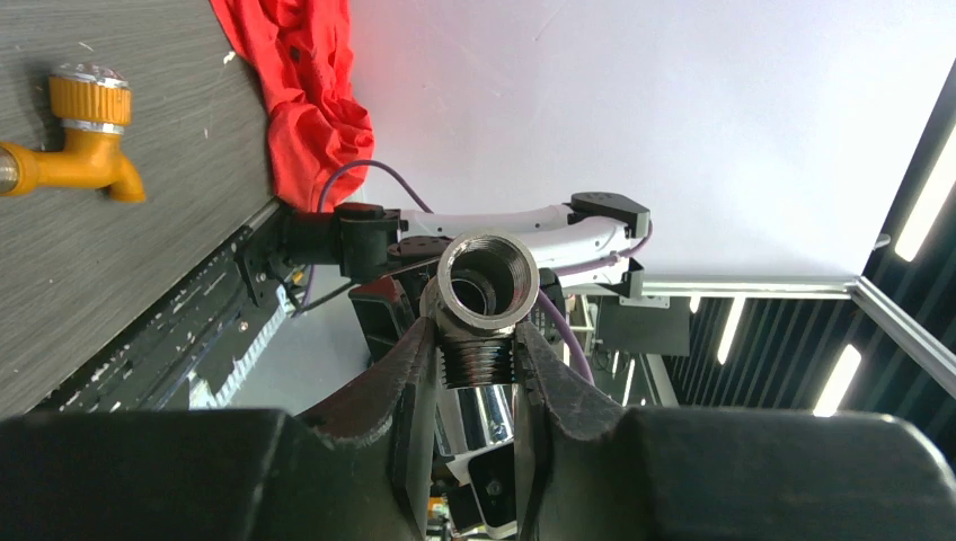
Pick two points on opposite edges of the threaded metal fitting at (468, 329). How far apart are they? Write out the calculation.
Actual span ≈ 4.5 cm
Edges: (452, 388), (497, 232)
Apparent span = √((497 - 452)² + (388 - 232)²) = 162 px
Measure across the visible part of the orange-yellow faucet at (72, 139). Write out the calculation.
Actual span ≈ 6.8 cm
Edges: (72, 64), (72, 187)
Apparent span = 187 - 64 = 123 px
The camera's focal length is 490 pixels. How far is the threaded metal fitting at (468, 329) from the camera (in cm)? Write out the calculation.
Distance from the camera = focal length · actual span / apparent span = 490 · 4.5 / 162 = 13.6 cm
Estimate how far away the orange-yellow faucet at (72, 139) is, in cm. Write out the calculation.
Distance from the camera = focal length · actual span / apparent span = 490 · 6.8 / 123 = 27.1 cm
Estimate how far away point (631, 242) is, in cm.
50.3
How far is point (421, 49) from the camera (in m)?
0.74
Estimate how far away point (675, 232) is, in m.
0.87
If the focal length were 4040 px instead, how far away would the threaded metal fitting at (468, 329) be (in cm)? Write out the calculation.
Distance from the camera = focal length · actual span / apparent span = 4040 · 4.5 / 162 = 112.2 cm
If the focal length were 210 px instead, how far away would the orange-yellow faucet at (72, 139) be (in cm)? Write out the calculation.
Distance from the camera = focal length · actual span / apparent span = 210 · 6.8 / 123 = 11.6 cm
